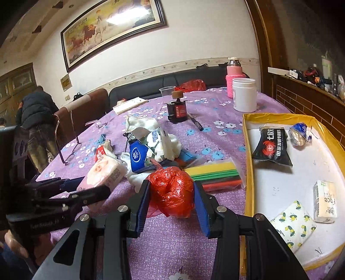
Q: Give me the range from the camera to the crinkly red plastic bag located at <171, 191>. (Unit: centimetres) Reply in plain English.
A: I'd estimate 11.3 centimeters.
Q: How far off is the spot at pixel <187, 161> from whoever took this picture in centimetres? Reply in plain English.
A: About 22.6 centimeters.
Q: Is the spot at pixel <176, 77> set back farther from the camera than the spot at pixel <151, 158>?
A: Yes
Q: How much farther off is the spot at pixel <139, 256> than the spot at pixel <74, 241> in centimetres? Reply in plain English.
A: That's about 7.1 centimeters.
